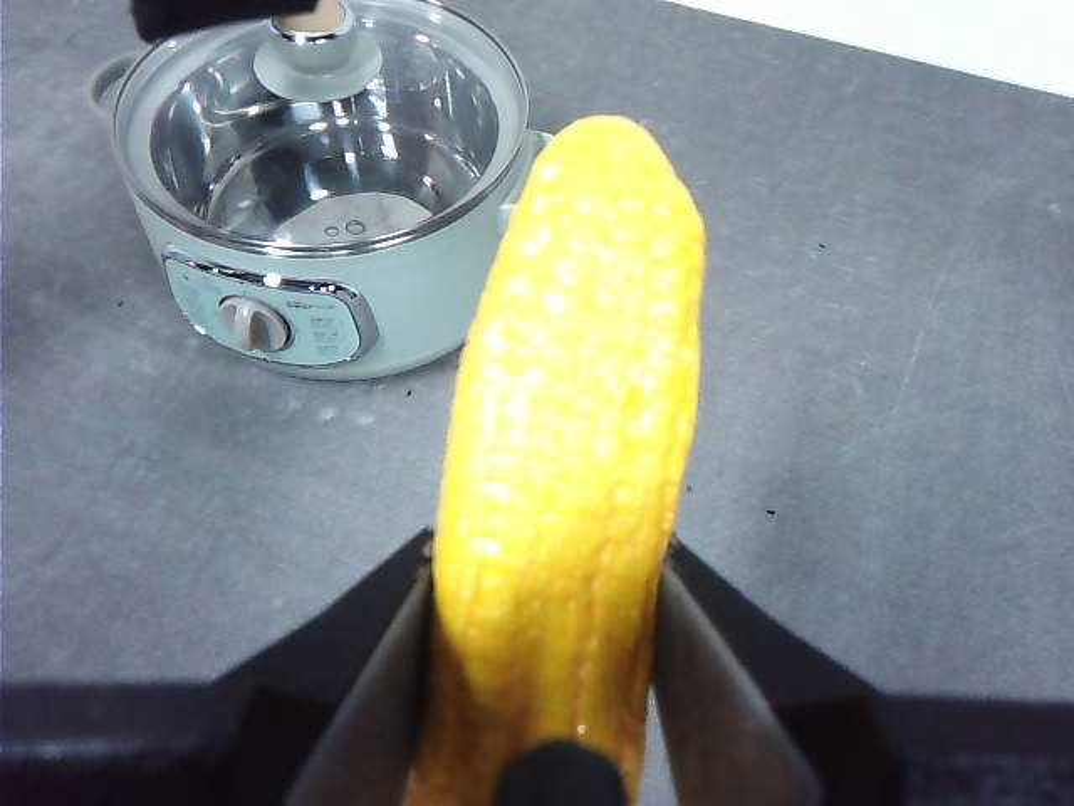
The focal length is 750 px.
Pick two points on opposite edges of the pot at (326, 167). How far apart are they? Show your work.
Actual size ≈ 23.1 cm
Edges: (156, 256), (527, 109)
Size in pixels = sqrt((527 - 156)^2 + (256 - 109)^2) = 399 px
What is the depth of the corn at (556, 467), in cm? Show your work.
Actual size ≈ 3.2 cm
Edges: (447, 450), (678, 487)
Size in pixels = sqrt((678 - 447)^2 + (487 - 450)^2) = 234 px
Distance = focal length * actual size / size in pixels = 750 * 3.2 / 234 = 10.3 cm
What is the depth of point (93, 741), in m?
0.052
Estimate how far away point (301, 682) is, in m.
0.079
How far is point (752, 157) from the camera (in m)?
0.659
